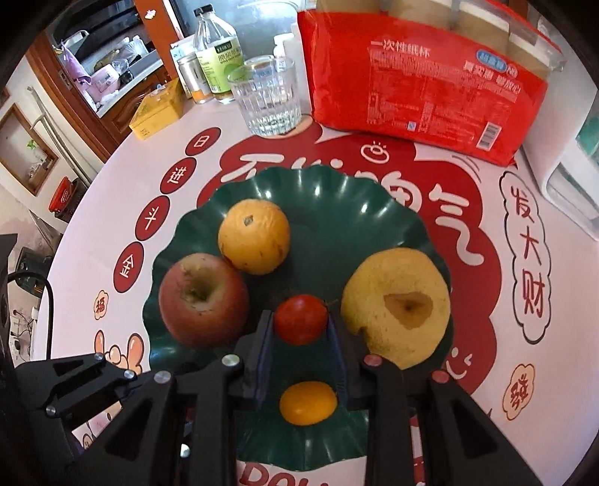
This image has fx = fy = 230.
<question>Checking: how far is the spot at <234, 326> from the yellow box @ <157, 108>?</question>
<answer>Approx. 41.8cm</answer>
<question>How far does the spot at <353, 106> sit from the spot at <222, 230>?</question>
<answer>Approx. 18.9cm</answer>
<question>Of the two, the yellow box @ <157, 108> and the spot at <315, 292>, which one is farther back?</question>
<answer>The yellow box @ <157, 108></answer>
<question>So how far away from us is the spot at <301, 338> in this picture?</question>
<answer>Approx. 11.0cm</answer>
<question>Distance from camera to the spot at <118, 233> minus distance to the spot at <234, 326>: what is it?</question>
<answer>Approx. 10.6cm</answer>
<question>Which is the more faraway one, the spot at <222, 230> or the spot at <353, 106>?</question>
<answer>The spot at <353, 106></answer>
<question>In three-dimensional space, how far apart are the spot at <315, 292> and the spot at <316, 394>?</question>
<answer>Approx. 7.4cm</answer>
